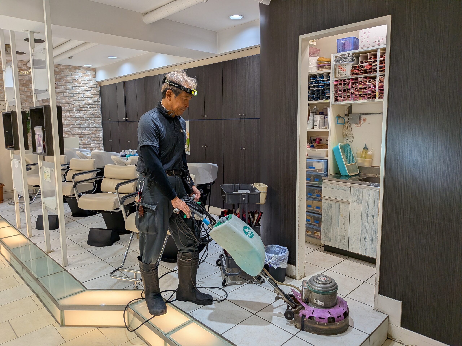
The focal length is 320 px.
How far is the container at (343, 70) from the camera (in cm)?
320.2
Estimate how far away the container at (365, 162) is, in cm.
346.4
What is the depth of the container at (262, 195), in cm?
278.5
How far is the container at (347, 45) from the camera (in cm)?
324.6
